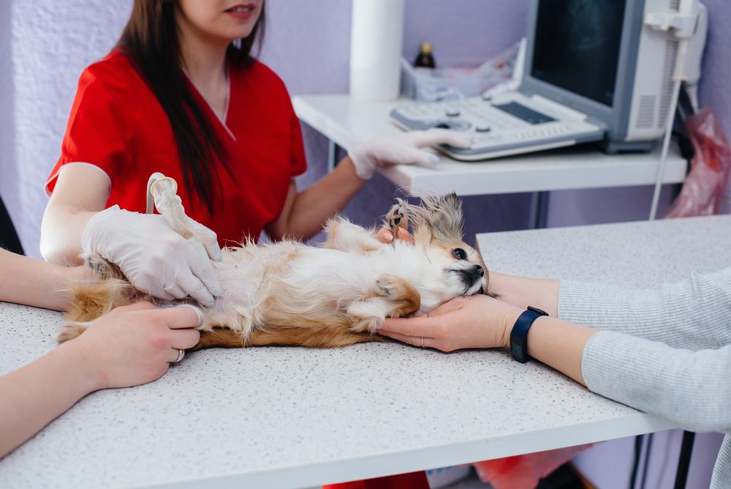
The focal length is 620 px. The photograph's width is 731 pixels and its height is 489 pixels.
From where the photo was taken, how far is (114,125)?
135 cm

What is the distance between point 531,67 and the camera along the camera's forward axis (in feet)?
7.05

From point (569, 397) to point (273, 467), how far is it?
1.34ft

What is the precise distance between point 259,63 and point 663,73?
1.13 metres

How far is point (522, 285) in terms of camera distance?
1066mm

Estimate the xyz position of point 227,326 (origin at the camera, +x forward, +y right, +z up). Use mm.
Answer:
(936, -208, -123)

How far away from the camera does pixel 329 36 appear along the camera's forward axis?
7.68ft

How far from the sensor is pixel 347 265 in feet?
3.30

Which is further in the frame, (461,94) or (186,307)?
(461,94)

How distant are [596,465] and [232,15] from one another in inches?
74.6

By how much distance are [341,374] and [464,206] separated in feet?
6.19

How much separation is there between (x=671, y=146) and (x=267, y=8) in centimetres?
136

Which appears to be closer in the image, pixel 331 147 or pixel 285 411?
pixel 285 411

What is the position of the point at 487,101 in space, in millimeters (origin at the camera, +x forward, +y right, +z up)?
(2037, 399, 469)

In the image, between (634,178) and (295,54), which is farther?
(295,54)

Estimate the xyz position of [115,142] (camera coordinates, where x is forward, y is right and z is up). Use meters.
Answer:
(1.34, -0.54, 0.22)

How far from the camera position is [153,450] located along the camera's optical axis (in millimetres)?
704

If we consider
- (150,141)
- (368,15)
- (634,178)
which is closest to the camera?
(150,141)

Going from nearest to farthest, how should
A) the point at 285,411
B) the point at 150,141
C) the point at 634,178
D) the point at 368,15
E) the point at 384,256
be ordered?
the point at 285,411, the point at 384,256, the point at 150,141, the point at 634,178, the point at 368,15

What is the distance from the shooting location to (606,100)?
5.85 ft

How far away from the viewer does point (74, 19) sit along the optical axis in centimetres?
207

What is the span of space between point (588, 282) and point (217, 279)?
0.62 m

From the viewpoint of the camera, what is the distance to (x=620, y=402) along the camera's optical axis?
831mm
